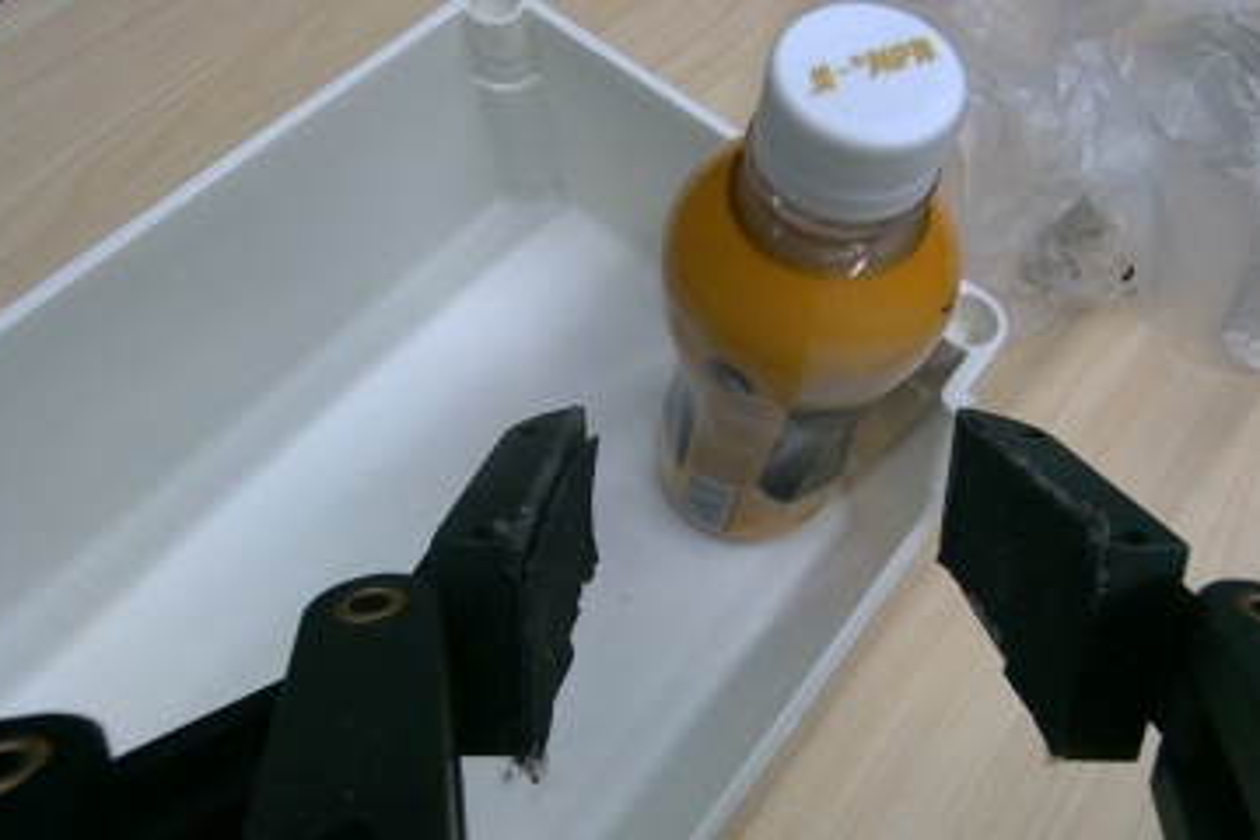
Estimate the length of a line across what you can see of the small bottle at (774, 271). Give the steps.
Physical size ≈ 5.4 cm
Endpoints: (665, 267), (955, 278)
Size in the image = √((955 - 665)² + (278 - 267)²) = 290 px
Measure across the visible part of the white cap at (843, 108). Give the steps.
Physical size ≈ 2.7 cm
Endpoints: (763, 86), (948, 138)
Size in the image = √((948 - 763)² + (138 - 86)²) = 192 px
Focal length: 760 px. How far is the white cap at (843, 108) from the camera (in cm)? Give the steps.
Distance = focal length × physical size / size in the image = 760 × 2.7 / 192 = 10.7 cm
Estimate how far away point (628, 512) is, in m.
0.253
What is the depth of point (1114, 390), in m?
0.283
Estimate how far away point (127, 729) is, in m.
0.221
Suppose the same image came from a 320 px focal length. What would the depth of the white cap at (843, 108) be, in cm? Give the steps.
Distance = focal length × physical size / size in the image = 320 × 2.7 / 192 = 4.5 cm
